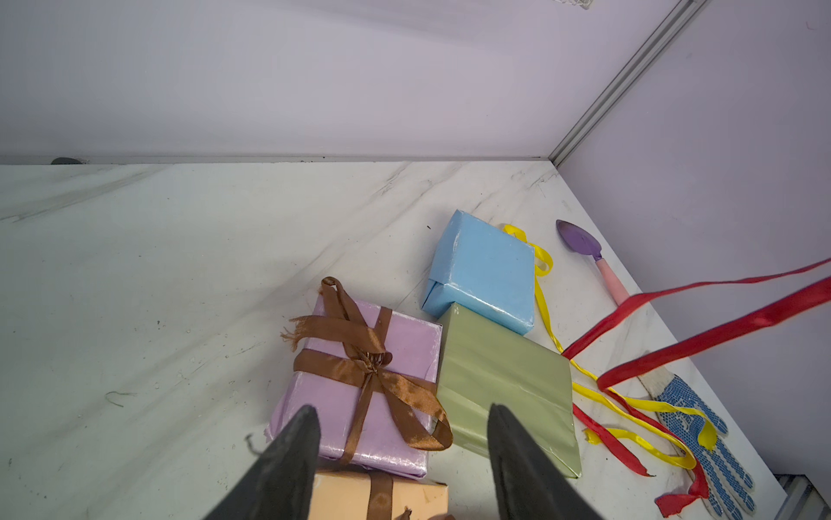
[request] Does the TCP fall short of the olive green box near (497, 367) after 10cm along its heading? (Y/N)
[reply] Y
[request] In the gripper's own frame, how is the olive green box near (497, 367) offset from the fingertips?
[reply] right 10.4cm / down 17.6cm / forward 18.8cm
